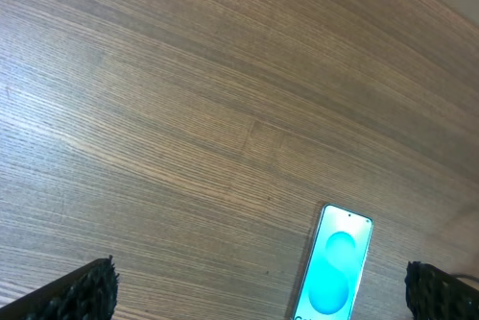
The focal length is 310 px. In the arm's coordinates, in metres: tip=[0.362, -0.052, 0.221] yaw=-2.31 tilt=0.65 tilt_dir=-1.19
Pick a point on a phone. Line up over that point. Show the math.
Phone: pixel (334, 271)
Where the gripper would land: (193, 225)
Gap right in the image ≈ 0.161 m
Gap up in the image ≈ -0.053 m
Image right, in the arm's axes = (cos(yaw), sin(yaw)) = (cos(-2.31), sin(-2.31)) = (-0.674, -0.739)
Image up, in the arm's axes = (-sin(yaw), cos(yaw)) = (0.739, -0.674)
Move = gap right * image right + gap up * image up = 0.161 * (-0.674, -0.739) + (-0.053) * (0.739, -0.674) = (-0.148, -0.083) m
Target = tip + move = (0.362, -0.052) + (-0.148, -0.083) = (0.214, -0.135) m
Length of the move = sqrt((-0.148)^2 + (-0.083)^2) = 0.170 m
Lined up before the move (within 0.02 m)? 0.170 >= 0.02, so no
